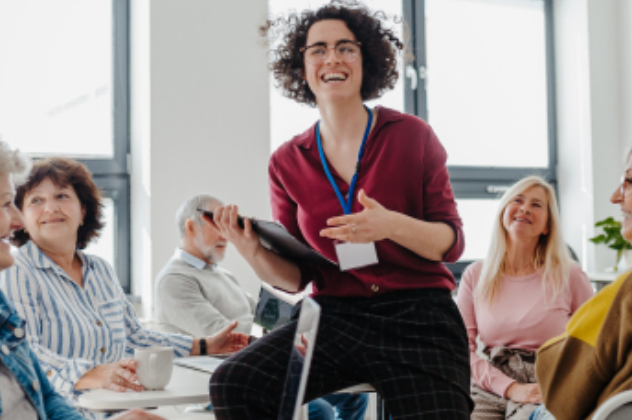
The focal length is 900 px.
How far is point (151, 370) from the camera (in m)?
2.090
